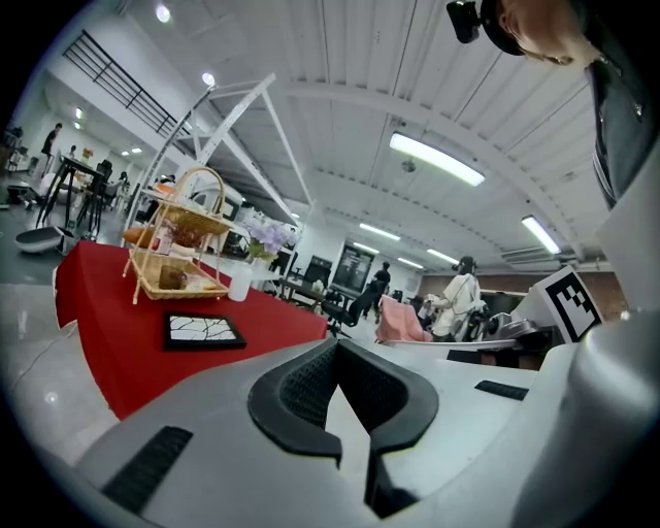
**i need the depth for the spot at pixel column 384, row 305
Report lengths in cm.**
212.4 centimeters

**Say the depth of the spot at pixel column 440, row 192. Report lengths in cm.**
228.0 centimeters

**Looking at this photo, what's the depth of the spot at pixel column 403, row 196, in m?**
2.893 meters

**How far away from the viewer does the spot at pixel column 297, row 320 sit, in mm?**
527 millimeters

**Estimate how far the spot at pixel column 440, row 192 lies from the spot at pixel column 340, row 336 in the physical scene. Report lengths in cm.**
293.9 centimeters

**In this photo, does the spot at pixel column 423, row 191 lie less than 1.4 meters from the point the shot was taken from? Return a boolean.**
false

